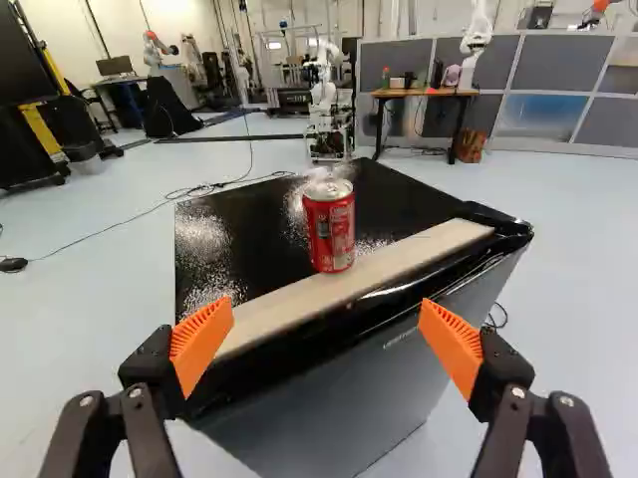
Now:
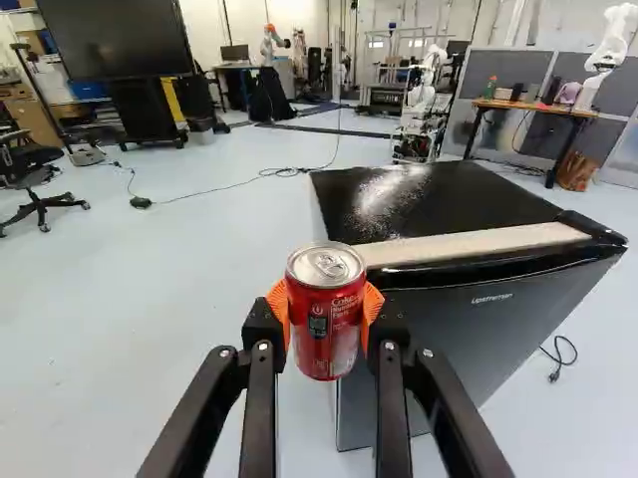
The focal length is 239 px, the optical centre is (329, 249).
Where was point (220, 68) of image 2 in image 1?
[100, 84]
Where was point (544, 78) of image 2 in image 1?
[429, 64]
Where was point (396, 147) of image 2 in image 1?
[312, 147]
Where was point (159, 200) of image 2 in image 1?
[37, 256]
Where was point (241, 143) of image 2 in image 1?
[140, 166]
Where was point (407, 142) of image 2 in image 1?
[321, 140]
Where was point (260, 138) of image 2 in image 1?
[162, 157]
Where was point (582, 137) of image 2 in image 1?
[470, 114]
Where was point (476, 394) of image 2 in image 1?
[426, 402]
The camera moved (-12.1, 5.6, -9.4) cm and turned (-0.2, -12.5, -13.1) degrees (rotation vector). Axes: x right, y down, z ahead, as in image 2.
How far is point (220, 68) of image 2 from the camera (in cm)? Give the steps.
Same point in image 1: (100, 84)
Lens distortion: too large to triangulate
Estimated depth ≈ 550.8 cm
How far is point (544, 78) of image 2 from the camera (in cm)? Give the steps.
Same point in image 1: (429, 64)
Lens distortion: too large to triangulate
Estimated depth ≈ 244.5 cm
